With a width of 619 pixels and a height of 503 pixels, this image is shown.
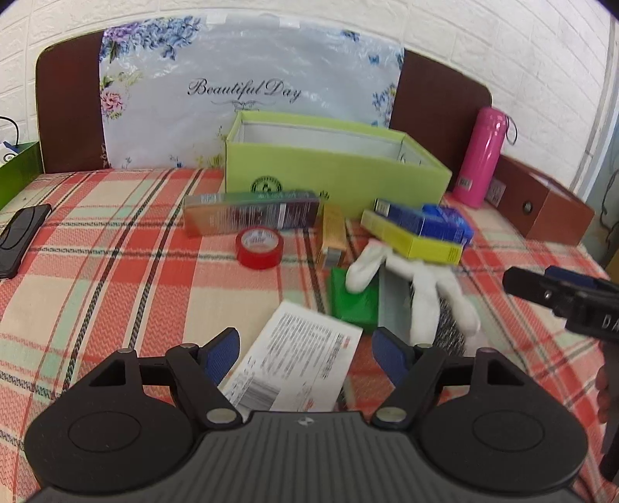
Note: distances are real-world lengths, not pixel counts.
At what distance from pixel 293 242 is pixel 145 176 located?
0.27m

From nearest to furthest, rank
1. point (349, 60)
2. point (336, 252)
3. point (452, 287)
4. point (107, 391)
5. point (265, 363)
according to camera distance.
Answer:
point (107, 391)
point (265, 363)
point (452, 287)
point (336, 252)
point (349, 60)

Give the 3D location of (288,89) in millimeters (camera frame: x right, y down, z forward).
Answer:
(-25, -261, 380)

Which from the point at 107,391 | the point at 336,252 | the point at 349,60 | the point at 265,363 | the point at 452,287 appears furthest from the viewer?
the point at 349,60

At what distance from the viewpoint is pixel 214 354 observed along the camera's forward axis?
0.11 meters

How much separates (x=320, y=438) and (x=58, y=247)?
1.126 feet

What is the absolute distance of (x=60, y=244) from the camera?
0.24 m

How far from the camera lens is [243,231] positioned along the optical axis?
283 millimetres

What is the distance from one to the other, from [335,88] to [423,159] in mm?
175

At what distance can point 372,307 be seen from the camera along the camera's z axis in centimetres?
23.0

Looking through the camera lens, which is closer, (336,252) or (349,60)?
(336,252)

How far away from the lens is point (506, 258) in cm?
36.8

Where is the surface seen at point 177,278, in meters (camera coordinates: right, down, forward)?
(-0.117, 0.015, 0.244)

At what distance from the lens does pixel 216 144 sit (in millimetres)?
421

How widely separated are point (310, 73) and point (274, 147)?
0.617 ft

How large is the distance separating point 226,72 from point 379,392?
1.449 ft

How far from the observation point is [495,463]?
3.7cm

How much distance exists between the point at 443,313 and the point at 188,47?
18.30 inches

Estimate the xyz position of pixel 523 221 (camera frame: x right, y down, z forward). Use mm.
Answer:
(413, -77, 427)

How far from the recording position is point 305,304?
0.813ft

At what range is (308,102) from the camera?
15.64 inches

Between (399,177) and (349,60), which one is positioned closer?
(399,177)
